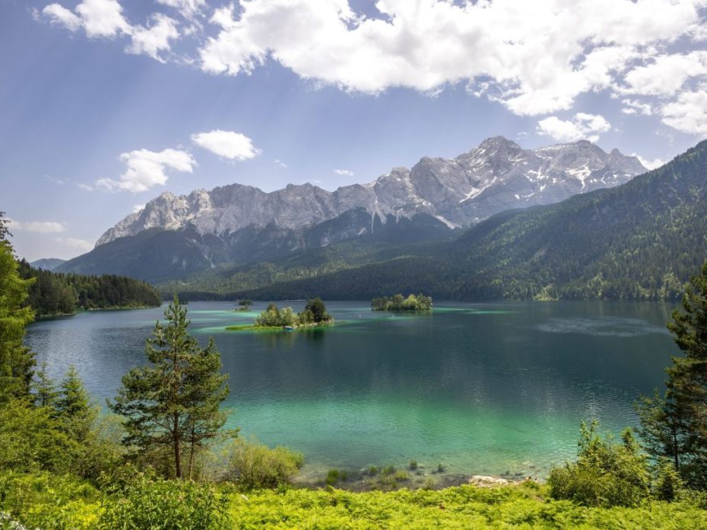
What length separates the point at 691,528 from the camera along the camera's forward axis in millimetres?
14983

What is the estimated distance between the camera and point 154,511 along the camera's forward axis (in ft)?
34.7

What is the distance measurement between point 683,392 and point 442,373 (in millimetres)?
49105

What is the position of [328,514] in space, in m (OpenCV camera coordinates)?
(-1.26, 12.40, 19.98)

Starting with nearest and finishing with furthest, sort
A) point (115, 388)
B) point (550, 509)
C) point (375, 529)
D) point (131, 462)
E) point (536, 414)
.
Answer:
point (375, 529) → point (550, 509) → point (131, 462) → point (536, 414) → point (115, 388)

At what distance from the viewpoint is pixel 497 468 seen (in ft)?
123

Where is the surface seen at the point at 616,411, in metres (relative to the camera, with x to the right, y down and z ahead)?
(33.81, 18.94, 52.93)

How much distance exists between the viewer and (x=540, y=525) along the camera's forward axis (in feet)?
58.6

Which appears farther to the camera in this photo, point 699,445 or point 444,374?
point 444,374

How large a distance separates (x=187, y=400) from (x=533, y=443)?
35580 mm

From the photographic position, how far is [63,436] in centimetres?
2685

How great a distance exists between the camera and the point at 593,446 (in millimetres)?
29300

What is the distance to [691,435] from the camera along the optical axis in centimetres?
3013

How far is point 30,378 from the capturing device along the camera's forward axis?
41511 mm

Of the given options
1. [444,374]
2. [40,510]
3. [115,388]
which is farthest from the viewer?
[444,374]

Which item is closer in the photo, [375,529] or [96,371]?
[375,529]

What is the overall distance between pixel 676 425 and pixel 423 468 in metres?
20.1

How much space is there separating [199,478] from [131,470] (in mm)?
6853

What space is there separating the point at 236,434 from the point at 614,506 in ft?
78.9

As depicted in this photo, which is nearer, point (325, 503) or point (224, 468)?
point (325, 503)

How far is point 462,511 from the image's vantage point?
21.7 metres

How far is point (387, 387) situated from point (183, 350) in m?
45.7

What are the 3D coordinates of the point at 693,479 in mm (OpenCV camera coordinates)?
(23103, 14668, 28114)
